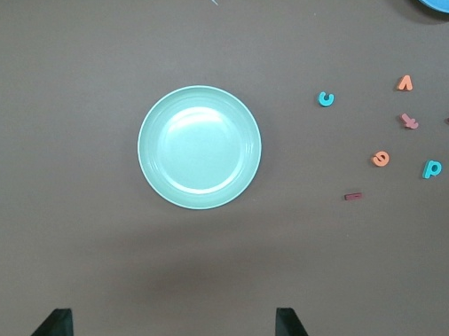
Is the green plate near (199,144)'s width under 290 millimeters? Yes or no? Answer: Yes
